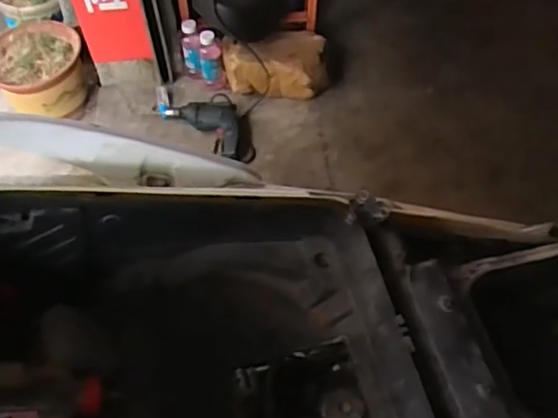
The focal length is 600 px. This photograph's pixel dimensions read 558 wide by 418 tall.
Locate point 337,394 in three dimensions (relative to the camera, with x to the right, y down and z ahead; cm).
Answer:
(7.9, 25.2, 81.1)

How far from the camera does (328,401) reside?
81.1 centimetres

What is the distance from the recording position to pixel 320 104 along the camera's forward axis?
1907 millimetres

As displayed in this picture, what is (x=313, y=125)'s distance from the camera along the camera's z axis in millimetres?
1850

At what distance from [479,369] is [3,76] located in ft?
5.676

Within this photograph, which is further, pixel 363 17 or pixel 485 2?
pixel 485 2

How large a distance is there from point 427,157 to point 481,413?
125.1 cm

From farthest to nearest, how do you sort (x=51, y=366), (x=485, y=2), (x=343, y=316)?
1. (x=485, y=2)
2. (x=343, y=316)
3. (x=51, y=366)

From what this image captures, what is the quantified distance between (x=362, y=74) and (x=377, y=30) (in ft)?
0.668

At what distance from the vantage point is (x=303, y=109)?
188.6 cm

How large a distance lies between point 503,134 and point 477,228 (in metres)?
1.190

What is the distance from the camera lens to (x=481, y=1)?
2335 millimetres

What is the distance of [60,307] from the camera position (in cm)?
64.6

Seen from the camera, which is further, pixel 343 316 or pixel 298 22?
pixel 298 22

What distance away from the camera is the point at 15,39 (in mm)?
1905

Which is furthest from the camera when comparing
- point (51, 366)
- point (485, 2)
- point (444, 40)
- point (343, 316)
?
point (485, 2)

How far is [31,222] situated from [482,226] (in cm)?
58.3

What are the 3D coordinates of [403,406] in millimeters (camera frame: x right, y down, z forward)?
(135, 215, 649)

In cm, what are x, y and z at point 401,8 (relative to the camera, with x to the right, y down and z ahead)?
(43.7, -71.6, 212.5)

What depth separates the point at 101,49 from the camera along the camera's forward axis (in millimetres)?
1861

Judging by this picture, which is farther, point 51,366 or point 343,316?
point 343,316

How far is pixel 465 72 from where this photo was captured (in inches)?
75.55

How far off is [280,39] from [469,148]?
0.674m
